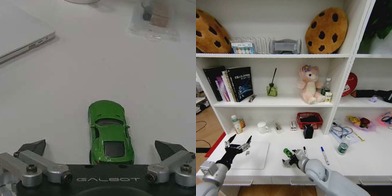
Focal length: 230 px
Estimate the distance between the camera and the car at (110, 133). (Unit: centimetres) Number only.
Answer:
20.9
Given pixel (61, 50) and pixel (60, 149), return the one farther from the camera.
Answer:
pixel (61, 50)
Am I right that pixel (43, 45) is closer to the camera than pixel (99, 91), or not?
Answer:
No.
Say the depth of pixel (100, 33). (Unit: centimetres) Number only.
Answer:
37.4
